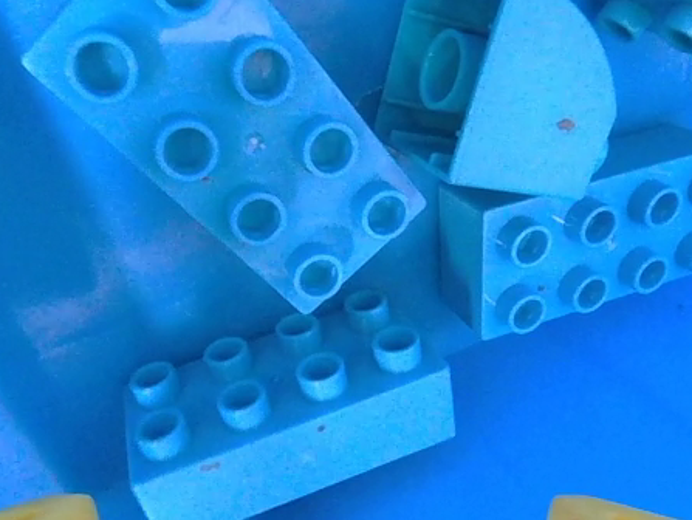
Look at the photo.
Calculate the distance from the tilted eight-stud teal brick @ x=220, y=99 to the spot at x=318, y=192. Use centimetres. about 2.2 centimetres
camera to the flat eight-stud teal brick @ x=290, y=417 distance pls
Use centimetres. about 11.3 centimetres
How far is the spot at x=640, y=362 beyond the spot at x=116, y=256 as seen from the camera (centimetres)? about 2.6 centimetres
